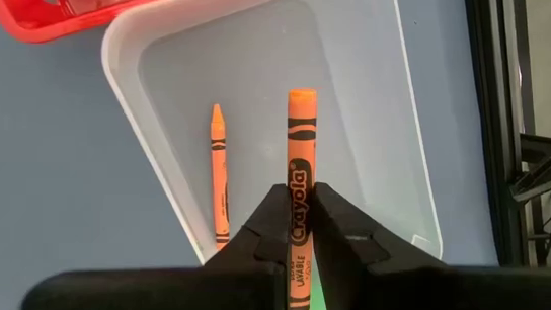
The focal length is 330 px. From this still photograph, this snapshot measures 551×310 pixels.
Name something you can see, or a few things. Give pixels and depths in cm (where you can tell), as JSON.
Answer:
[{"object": "clear bin", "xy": [381, 88]}, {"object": "orange crayon", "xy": [301, 140], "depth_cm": 9.6}]

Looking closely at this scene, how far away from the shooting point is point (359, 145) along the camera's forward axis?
231mm

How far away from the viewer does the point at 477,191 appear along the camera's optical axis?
290mm

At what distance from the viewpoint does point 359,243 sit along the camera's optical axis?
2.63 inches

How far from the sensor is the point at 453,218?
11.30 inches

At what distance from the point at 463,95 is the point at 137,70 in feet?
0.790

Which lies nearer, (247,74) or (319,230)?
(319,230)

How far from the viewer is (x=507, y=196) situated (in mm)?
283

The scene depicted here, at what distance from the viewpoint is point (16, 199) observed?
171 millimetres

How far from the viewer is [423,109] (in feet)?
0.823

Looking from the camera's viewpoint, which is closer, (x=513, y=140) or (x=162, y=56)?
(x=162, y=56)

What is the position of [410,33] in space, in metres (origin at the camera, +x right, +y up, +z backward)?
(0.096, 0.086, -0.232)

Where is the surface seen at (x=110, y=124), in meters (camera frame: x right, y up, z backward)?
(-0.091, 0.017, -0.179)

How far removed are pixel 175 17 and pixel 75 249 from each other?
0.466 ft

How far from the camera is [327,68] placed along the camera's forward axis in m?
0.214

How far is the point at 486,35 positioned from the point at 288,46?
0.515ft

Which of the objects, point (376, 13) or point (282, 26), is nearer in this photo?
point (376, 13)

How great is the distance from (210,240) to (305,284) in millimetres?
120
